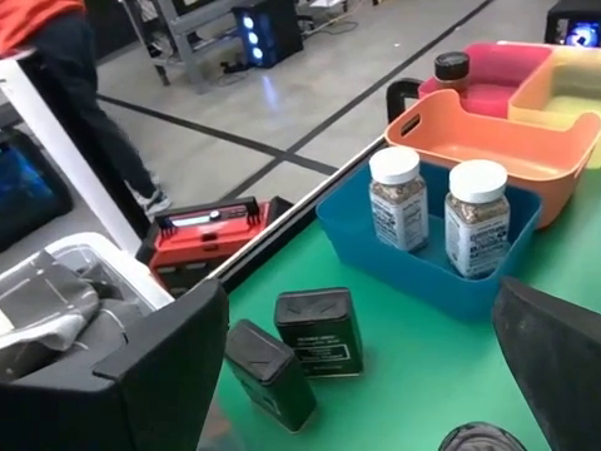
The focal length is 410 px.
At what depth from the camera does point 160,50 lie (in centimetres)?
349.4

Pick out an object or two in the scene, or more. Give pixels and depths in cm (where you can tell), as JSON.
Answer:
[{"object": "pink bin", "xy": [495, 77], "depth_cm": 63.4}, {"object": "yellow bin", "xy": [590, 82], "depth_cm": 54.5}, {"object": "blue bin", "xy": [421, 256]}]

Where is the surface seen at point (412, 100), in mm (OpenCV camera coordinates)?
(197, -218, 702)

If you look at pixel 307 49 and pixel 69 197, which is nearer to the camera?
pixel 69 197

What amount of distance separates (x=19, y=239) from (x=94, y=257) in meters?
2.498

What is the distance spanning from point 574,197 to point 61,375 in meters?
0.508

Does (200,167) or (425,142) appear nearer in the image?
(425,142)

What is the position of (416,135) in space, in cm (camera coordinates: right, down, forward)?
(14.8, -11.4, 51.1)

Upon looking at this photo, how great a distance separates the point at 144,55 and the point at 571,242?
4.999 m

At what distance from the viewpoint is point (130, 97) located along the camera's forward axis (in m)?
3.661

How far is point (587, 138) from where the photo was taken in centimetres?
40.7

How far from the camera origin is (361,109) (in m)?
2.490

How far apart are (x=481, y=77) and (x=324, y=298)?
533 millimetres

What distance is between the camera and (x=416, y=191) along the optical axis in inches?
14.77

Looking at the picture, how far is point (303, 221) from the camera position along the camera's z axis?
19.68 inches

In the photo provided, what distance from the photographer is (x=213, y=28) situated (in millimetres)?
3631

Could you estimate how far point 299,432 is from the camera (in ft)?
1.040

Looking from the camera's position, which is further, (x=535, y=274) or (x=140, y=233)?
(x=140, y=233)
